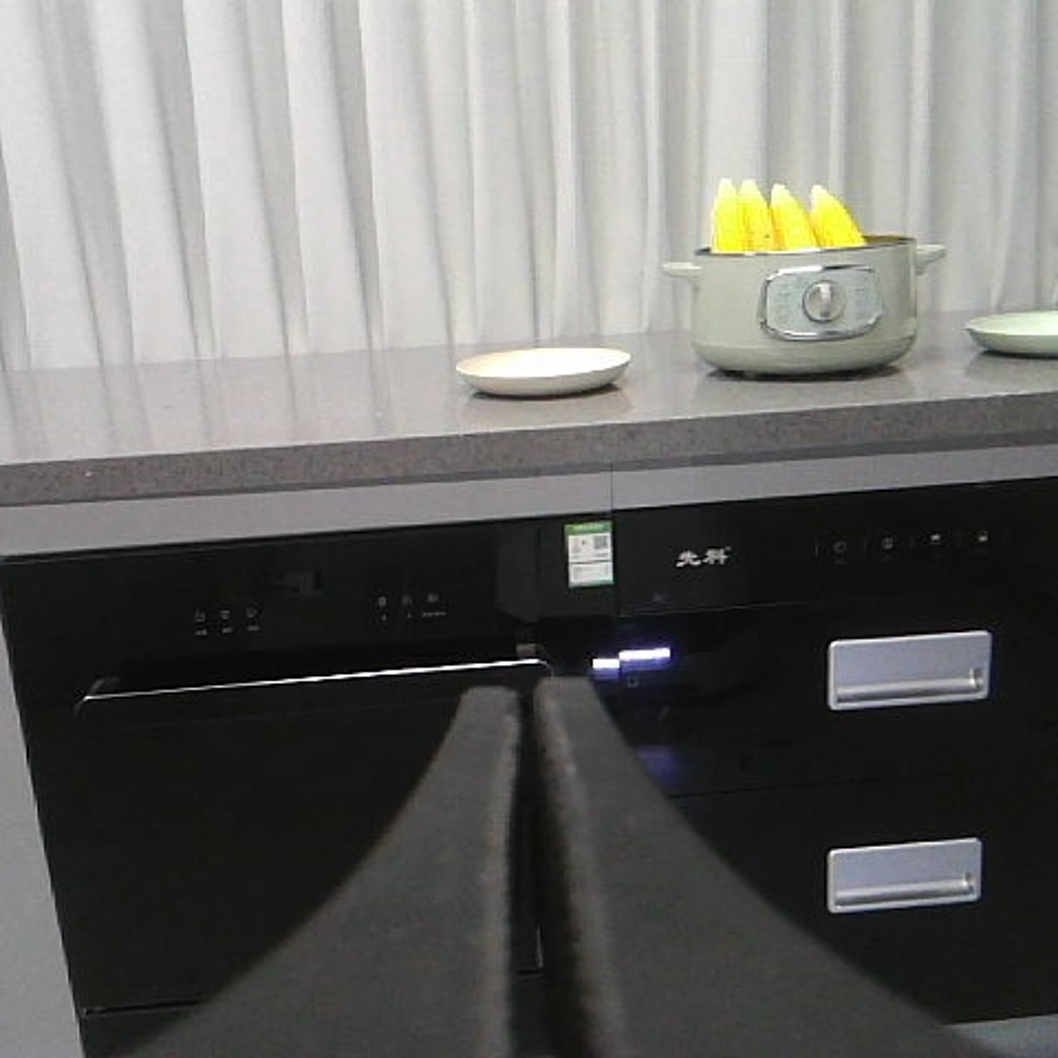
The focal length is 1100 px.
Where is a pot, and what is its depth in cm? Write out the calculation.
Pixel: (790, 309)
Edge pixels: (694, 316), (916, 299)
Span in the image = sqrt((916 - 694)^2 + (316 - 299)^2) = 223 px
Actual span: about 22.8 cm
Depth = focal length * actual span / span in the image = 1100 * 22.8 / 223 = 112.5 cm
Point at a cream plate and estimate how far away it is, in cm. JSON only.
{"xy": [490, 369], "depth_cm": 127.0}
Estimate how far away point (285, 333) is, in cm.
164.0
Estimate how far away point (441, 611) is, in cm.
107.4
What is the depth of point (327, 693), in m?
1.067
